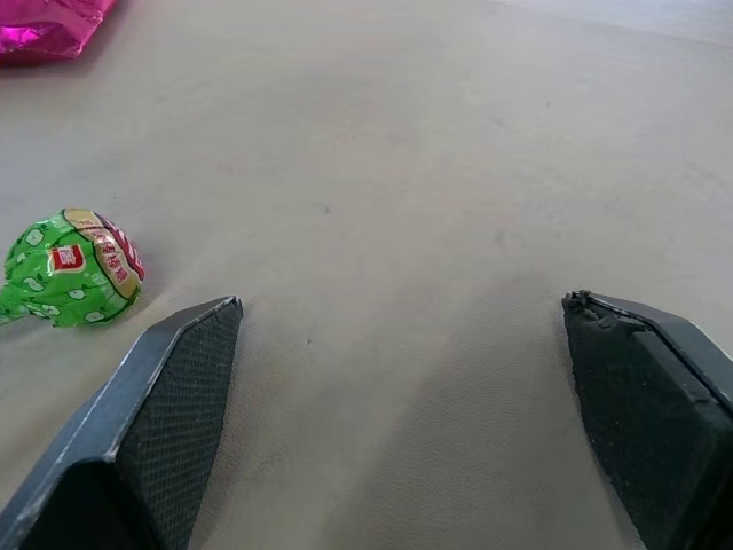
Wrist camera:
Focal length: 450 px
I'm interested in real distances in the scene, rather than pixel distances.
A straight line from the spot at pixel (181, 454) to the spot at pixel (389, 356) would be 47 millimetres long.
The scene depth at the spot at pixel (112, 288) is 104 millimetres.
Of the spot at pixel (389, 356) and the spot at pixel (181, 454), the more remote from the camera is the spot at pixel (389, 356).
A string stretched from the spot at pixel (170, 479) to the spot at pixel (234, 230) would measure 73 millimetres.
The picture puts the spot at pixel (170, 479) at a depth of 65 millimetres.
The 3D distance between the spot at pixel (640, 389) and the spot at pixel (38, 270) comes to 118 millimetres.
